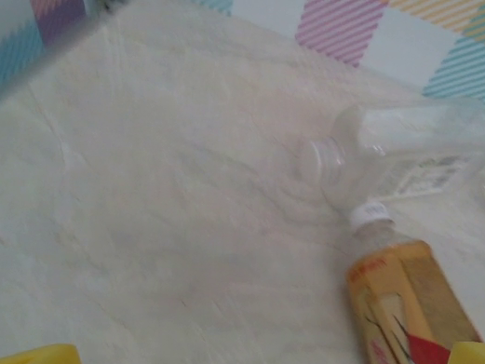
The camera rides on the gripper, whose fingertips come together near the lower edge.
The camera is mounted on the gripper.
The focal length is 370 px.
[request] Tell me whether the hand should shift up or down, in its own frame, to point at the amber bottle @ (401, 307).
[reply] Down.
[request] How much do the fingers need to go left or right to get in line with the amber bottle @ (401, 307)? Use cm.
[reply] Right: 8.6 cm.
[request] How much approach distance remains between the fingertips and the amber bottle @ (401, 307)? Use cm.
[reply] 11.0 cm.
